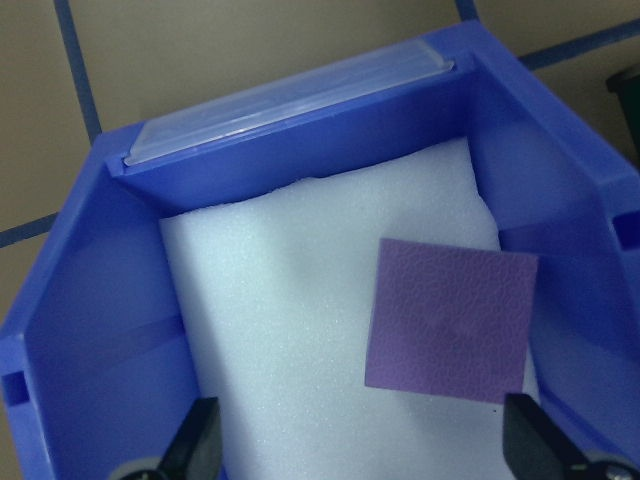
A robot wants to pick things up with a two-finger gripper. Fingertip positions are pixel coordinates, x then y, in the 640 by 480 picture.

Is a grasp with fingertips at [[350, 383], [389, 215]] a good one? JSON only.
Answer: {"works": true}

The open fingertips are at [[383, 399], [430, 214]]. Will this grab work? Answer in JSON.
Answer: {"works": true}

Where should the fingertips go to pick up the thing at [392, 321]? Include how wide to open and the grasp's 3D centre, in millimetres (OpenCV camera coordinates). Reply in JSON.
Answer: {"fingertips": [[432, 399], [447, 224]], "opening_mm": 79, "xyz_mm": [52, 32, 210]}

